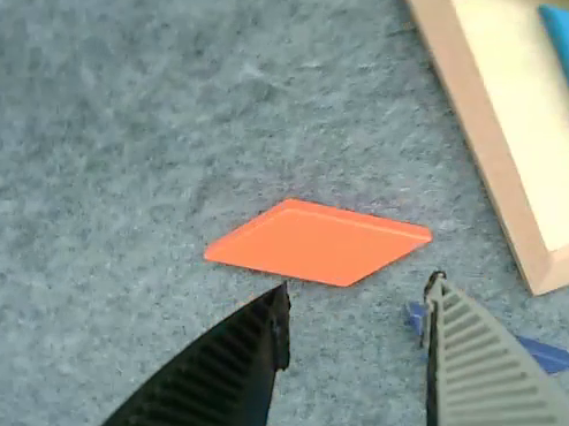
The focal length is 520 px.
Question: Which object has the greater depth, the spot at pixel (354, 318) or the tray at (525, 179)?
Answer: the spot at pixel (354, 318)

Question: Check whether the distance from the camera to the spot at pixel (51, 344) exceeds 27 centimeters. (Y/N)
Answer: N

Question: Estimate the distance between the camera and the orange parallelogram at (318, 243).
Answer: 16.9 centimeters

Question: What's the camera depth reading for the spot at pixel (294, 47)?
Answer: 15.6 centimeters

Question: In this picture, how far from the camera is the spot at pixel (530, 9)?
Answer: 14.4 centimeters

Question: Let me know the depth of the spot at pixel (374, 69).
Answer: 15.6 centimeters

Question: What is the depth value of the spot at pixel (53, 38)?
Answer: 16.0 centimeters

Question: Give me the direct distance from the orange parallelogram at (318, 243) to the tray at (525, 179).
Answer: 7.0 centimeters

